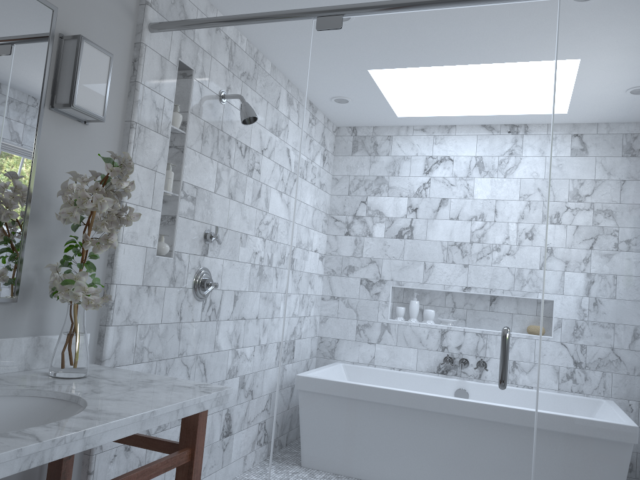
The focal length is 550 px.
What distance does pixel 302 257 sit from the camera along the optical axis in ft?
20.0

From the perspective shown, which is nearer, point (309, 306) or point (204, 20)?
point (204, 20)

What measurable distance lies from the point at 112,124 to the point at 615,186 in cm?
560

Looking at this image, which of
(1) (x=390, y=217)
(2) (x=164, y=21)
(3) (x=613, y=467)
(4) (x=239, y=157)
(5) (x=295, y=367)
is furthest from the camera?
(1) (x=390, y=217)

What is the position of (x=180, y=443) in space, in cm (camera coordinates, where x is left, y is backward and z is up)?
(43, -173, -64)

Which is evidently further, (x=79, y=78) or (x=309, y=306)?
(x=309, y=306)

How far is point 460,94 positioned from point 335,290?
2.85m

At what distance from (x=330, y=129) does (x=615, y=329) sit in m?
3.95

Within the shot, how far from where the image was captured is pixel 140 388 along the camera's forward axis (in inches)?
66.9

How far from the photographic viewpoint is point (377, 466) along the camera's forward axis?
4564mm

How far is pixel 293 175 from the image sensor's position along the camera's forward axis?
20.8ft

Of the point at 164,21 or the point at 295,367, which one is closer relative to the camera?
the point at 164,21

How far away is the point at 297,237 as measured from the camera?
610 cm

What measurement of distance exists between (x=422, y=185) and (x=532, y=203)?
4.03ft

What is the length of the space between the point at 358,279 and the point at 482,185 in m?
1.80

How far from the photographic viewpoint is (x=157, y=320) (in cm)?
481

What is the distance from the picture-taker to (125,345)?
4.67m

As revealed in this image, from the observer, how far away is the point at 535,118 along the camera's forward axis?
254 inches

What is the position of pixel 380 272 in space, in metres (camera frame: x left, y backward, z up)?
(-0.67, -6.14, -0.36)

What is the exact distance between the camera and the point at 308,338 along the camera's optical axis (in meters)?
5.86

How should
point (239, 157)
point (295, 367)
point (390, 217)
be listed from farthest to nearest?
point (390, 217), point (239, 157), point (295, 367)

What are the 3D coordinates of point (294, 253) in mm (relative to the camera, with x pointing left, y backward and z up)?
(280, -5980, -145)

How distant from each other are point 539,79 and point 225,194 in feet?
12.9
